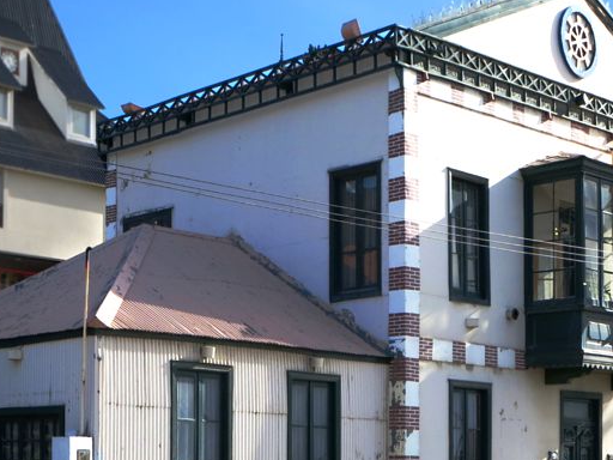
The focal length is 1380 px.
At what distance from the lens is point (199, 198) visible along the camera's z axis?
24.8 meters

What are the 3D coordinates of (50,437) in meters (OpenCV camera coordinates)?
(-3.36, 2.73, 18.08)

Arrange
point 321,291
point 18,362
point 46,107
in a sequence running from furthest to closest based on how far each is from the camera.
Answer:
point 46,107, point 321,291, point 18,362

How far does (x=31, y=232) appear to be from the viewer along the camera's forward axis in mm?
46517

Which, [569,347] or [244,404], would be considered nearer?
[244,404]

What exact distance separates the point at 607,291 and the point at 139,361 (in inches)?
374

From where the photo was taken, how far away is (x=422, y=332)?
70.5ft

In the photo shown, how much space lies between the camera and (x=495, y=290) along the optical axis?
23.1 m

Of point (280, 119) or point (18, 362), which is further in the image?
point (280, 119)

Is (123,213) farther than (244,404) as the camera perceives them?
Yes

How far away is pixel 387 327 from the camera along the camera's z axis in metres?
21.4

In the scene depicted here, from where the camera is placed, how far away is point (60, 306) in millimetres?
19513

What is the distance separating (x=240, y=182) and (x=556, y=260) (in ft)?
18.4

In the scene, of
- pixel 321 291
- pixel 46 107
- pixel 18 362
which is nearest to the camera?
pixel 18 362

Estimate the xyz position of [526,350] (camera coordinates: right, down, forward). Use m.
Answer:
(3.70, 2.03, 23.52)

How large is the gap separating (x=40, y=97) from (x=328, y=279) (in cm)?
2955

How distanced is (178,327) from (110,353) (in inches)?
50.1

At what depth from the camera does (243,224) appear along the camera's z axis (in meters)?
23.9

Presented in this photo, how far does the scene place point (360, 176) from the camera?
22228 mm

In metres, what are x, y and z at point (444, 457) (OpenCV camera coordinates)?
(2.15, 3.53, 21.69)

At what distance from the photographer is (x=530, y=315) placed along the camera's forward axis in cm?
2357

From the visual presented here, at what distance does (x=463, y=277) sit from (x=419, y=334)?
5.44 feet

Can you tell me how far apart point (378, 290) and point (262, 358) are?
9.40 feet
